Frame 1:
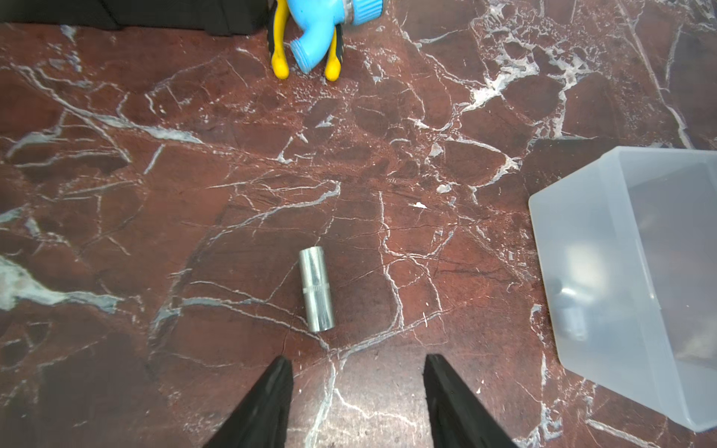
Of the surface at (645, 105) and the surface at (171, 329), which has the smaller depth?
The surface at (171, 329).
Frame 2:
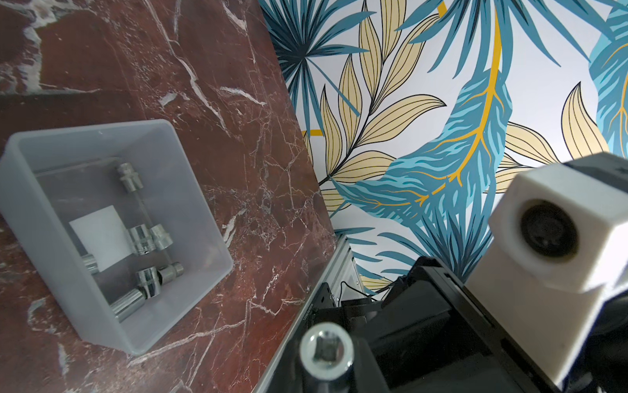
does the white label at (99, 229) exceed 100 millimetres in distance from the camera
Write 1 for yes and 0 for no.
1
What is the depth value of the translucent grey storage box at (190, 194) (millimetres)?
About 258 millimetres.
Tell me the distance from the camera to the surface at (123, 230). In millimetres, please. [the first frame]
About 152 millimetres.
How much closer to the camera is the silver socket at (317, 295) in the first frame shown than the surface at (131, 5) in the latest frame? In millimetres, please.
167 millimetres.
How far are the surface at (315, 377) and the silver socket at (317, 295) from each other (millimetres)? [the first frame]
About 50 millimetres.
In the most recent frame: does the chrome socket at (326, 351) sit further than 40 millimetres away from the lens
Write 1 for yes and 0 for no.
1
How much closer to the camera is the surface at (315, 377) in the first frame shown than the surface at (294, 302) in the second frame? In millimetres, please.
316 millimetres.
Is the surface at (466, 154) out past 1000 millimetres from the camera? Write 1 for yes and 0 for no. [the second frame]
0
